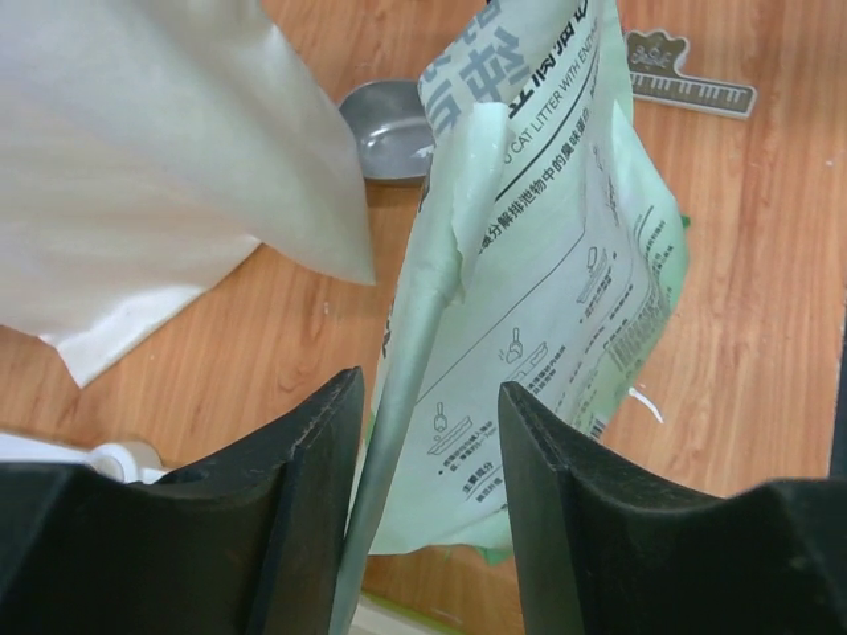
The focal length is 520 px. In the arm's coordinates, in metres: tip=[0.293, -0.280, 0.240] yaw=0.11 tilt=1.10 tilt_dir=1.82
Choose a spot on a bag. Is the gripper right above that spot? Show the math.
Bag: pixel (172, 139)
Where the gripper would land: (429, 386)
Gap right in the picture ≈ -0.114 m
Gap up in the picture ≈ 0.100 m
Picture right, in the arm's axes = (cos(yaw), sin(yaw)) = (cos(0.11), sin(0.11)) = (0.994, 0.110)
Picture up, in the arm's axes = (-sin(yaw), cos(yaw)) = (-0.110, 0.994)
Move = gap right × picture right + gap up × picture up = -0.114 × (0.994, 0.110) + 0.100 × (-0.110, 0.994) = (-0.124, 0.087) m
Target = tip + move = (0.293, -0.280) + (-0.124, 0.087) = (0.169, -0.193) m
Length of the move = √((-0.124)² + 0.087²) = 0.151 m
Lined up (within 0.02 m)? 0.151 ≥ 0.02, so no
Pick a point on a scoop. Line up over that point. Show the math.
Scoop: pixel (384, 113)
Where the gripper would land: (429, 386)
Gap right in the picture ≈ -0.098 m
Gap up in the picture ≈ 0.230 m
Picture right, in the arm's axes = (cos(yaw), sin(yaw)) = (cos(0.11), sin(0.11)) = (0.994, 0.110)
Picture up, in the arm's axes = (-sin(yaw), cos(yaw)) = (-0.110, 0.994)
Move = gap right × picture right + gap up × picture up = -0.098 × (0.994, 0.110) + 0.230 × (-0.110, 0.994) = (-0.123, 0.218) m
Target = tip + move = (0.293, -0.280) + (-0.123, 0.218) = (0.170, -0.062) m
Length of the move = √((-0.123)² + 0.218²) = 0.250 m
Already lined up (within 0.02 m)? 0.250 ≥ 0.02, so no
